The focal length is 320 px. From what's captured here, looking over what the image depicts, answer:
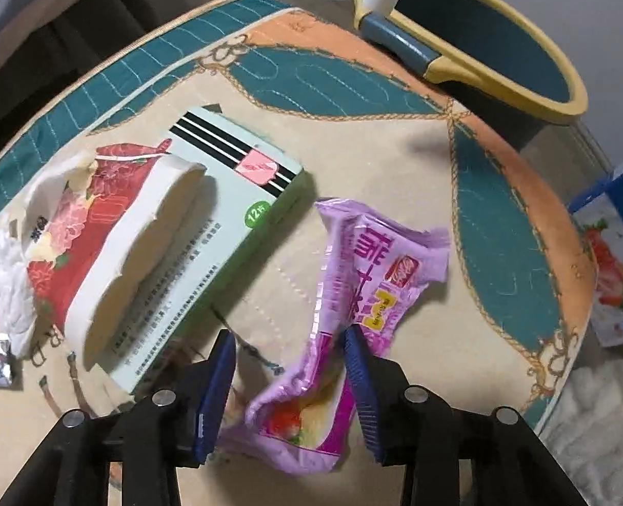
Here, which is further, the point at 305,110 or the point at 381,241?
the point at 305,110

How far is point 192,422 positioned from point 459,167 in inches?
7.30

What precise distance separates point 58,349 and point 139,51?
8.94 inches

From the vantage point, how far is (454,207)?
0.535 ft

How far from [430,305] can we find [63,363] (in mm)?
189

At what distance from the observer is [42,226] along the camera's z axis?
4.28 inches

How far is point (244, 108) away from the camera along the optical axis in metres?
0.175

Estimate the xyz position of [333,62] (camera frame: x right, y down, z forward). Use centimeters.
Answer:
(1.7, -13.4, 19.4)

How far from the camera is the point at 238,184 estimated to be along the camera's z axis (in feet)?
0.443

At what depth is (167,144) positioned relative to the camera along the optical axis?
0.138 m

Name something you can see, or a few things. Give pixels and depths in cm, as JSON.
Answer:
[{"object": "pink snack wrapper", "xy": [342, 325], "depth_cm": 12.2}, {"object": "mat", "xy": [394, 166], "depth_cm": 16.8}]

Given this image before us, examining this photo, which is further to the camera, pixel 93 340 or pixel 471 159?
pixel 471 159

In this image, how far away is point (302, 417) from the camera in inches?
4.79

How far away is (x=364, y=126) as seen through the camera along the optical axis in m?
0.176

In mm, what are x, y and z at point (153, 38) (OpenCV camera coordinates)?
(-129, -182, 195)

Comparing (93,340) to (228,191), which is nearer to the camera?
(93,340)

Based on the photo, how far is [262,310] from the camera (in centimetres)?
13.8

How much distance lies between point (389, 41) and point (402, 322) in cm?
19.1
